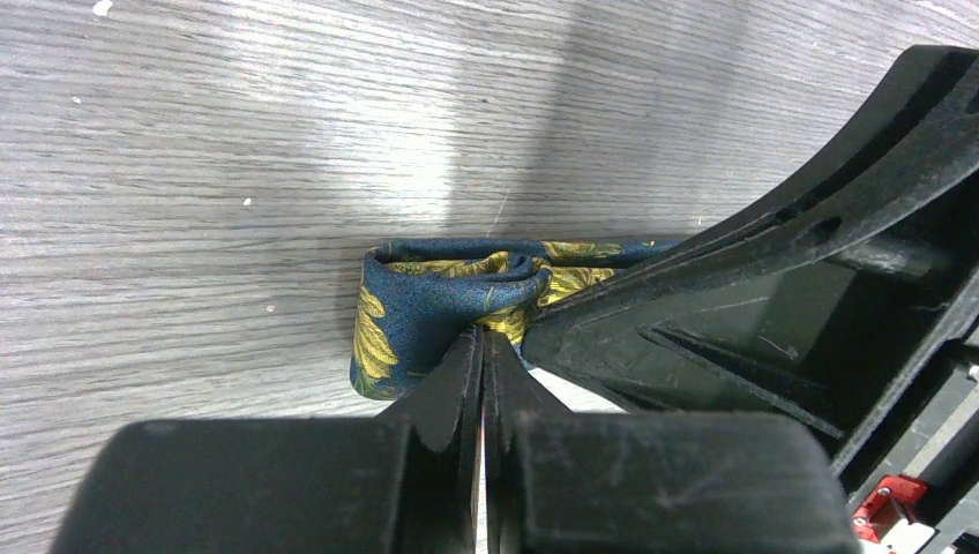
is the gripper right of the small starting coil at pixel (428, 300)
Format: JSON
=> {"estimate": true}
